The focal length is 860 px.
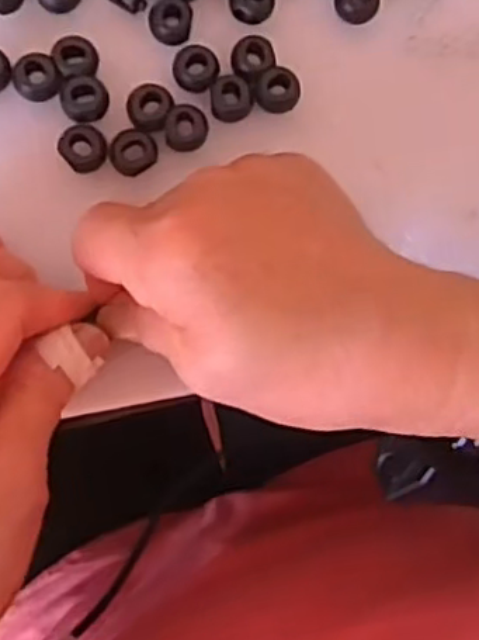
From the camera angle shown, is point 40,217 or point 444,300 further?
point 40,217

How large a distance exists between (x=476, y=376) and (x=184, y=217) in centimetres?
9.6

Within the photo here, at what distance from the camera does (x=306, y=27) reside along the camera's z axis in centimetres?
33.9

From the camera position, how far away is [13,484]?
0.262 metres

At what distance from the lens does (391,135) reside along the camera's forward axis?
0.342 metres

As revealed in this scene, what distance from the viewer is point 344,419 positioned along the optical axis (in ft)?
0.823

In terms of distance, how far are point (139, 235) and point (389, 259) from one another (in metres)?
0.077

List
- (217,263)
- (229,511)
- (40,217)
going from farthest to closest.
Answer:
(229,511) > (40,217) > (217,263)

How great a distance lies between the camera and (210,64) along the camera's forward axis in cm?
32.4

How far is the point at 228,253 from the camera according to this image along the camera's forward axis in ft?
0.791

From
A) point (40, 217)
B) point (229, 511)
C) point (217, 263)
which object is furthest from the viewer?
point (229, 511)

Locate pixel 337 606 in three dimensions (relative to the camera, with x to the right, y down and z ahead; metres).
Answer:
(0.038, 0.110, 0.333)

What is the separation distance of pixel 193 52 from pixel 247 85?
0.024 m

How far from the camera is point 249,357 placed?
0.799ft

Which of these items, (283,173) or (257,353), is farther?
(283,173)

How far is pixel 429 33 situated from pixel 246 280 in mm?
164

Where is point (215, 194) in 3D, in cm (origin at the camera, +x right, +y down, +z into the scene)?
(-0.7, -3.7, 25.0)

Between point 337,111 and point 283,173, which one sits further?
point 337,111

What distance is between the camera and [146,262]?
0.247 meters

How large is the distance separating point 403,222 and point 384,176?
20 mm

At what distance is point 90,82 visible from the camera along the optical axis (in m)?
0.318

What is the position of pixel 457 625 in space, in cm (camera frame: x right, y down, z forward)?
(7.4, 10.3, 29.5)

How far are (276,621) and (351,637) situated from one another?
0.132 feet
